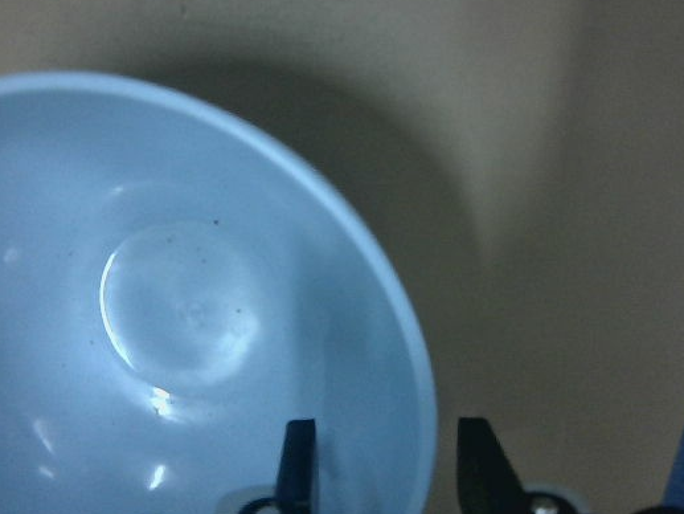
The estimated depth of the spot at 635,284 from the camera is 16.9cm.
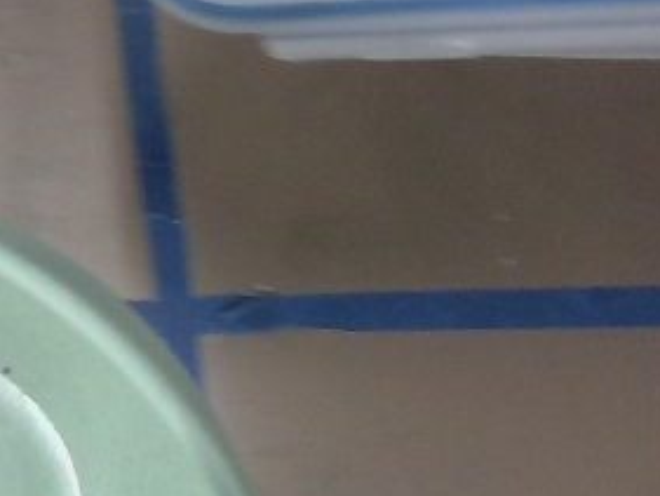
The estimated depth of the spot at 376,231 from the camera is 26.4cm.
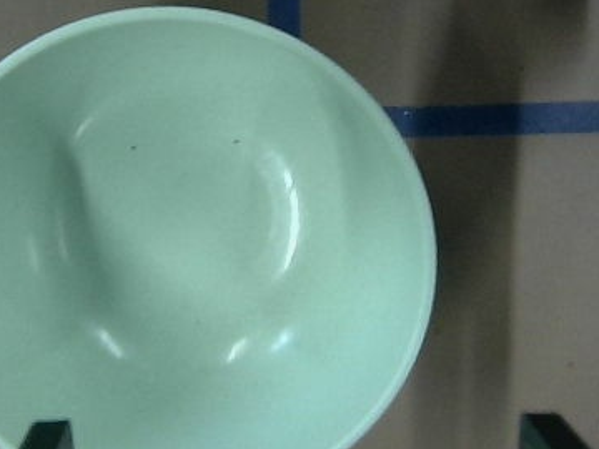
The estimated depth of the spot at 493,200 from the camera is 25.4cm.
